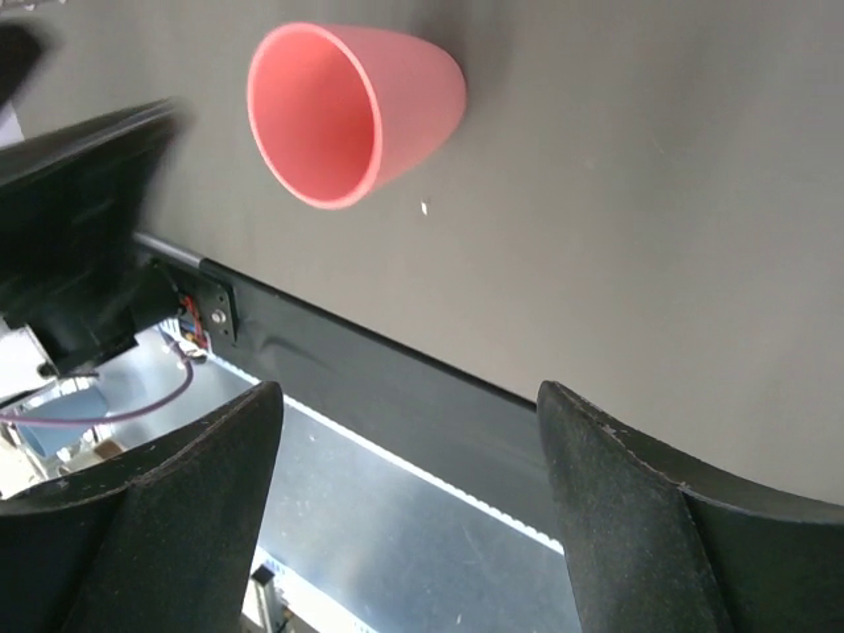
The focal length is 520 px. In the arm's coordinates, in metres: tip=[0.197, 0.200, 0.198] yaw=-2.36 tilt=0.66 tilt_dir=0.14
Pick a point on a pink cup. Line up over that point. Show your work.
Pink cup: pixel (350, 104)
Spot straight below the gripper: (588, 222)
Gap right in the image ~ -0.127 m
Gap up in the image ~ 0.058 m
Image right, in the arm's axes = (cos(yaw), sin(yaw)) = (cos(-2.36), sin(-2.36)) = (-0.710, -0.704)
Image up, in the arm's axes = (-sin(yaw), cos(yaw)) = (0.704, -0.710)
Move = gap right * image right + gap up * image up = -0.127 * (-0.710, -0.704) + 0.058 * (0.704, -0.710) = (0.131, 0.048) m
Target = tip + move = (0.197, 0.200) + (0.131, 0.048) = (0.328, 0.248) m
Distance to move = sqrt(0.131**2 + 0.048**2) = 0.140 m
Lined up before the move (within 0.02 m)? 0.140 >= 0.02, so no
